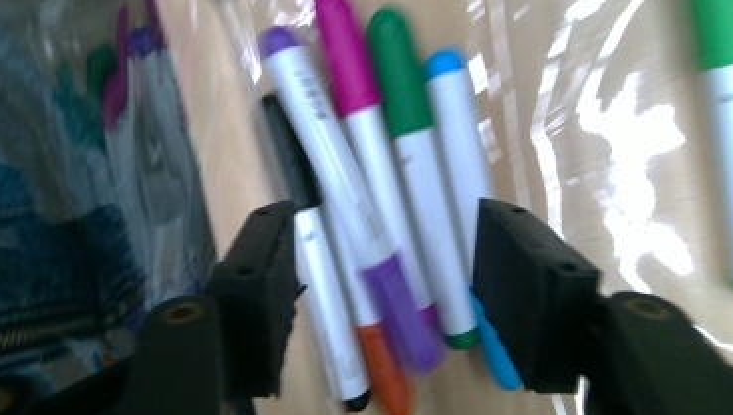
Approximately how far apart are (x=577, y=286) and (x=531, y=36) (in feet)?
0.415

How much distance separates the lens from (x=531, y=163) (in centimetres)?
17.4

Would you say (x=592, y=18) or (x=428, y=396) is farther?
(x=428, y=396)

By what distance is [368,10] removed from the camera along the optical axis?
0.168 metres

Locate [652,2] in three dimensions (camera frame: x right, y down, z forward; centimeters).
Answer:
(10.5, -7.6, 16.2)

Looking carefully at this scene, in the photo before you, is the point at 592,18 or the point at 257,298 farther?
the point at 592,18

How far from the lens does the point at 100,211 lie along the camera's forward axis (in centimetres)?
21.5

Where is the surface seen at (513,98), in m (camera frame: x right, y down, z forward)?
(0.057, -0.043, 0.170)

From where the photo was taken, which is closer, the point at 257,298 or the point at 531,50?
the point at 257,298

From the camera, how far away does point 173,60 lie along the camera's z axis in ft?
0.576

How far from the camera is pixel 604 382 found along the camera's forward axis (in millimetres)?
65

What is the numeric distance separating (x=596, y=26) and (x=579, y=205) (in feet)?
0.224

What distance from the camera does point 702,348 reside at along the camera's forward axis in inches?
2.32

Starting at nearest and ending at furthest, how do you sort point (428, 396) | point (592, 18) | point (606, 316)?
1. point (606, 316)
2. point (592, 18)
3. point (428, 396)

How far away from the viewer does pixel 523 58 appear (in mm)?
168

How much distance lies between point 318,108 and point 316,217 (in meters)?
0.041

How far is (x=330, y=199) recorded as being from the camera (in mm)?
166

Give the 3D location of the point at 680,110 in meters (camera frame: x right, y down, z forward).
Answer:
(0.119, -0.037, 0.167)

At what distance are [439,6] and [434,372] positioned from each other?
151 mm

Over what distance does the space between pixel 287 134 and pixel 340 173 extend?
2.5 centimetres

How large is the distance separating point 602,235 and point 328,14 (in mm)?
137

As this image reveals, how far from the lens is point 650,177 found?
0.172 metres

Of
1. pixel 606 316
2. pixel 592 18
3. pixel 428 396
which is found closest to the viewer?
pixel 606 316
